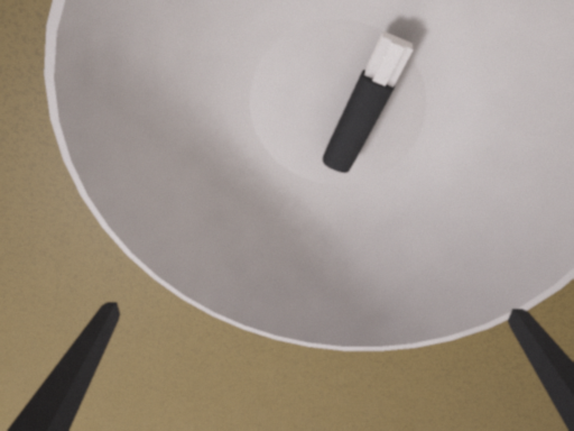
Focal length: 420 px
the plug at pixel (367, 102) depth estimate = 0.158 meters
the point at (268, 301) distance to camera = 0.203 meters
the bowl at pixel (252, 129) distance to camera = 0.190 meters
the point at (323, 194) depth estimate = 0.205 meters
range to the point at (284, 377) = 0.334 meters
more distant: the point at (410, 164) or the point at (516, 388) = the point at (516, 388)
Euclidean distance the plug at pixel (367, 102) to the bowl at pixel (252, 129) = 0.056 meters
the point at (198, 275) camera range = 0.195 meters
